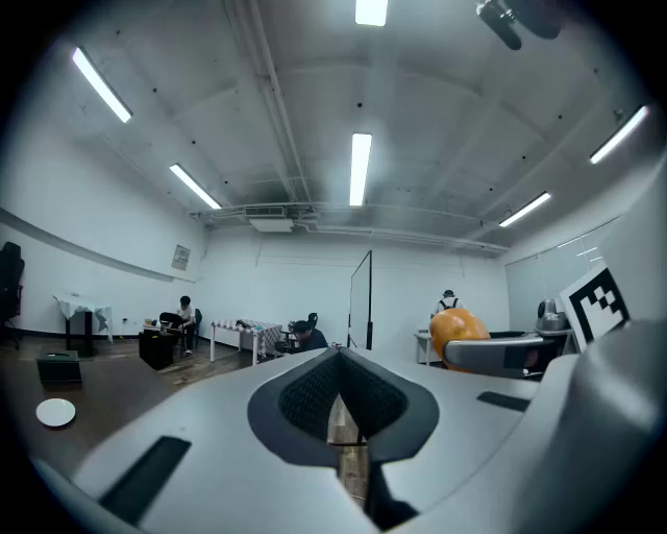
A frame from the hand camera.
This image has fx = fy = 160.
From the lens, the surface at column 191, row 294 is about 339 centimeters away.
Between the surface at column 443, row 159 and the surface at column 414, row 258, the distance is 236 centimeters.
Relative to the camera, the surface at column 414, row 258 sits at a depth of 380 centimeters.
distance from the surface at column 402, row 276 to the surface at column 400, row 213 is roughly 158 centimeters
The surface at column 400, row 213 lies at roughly 367 centimeters from the camera.
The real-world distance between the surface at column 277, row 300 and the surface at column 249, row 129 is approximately 338 centimeters.
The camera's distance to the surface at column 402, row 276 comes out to 369 centimeters.
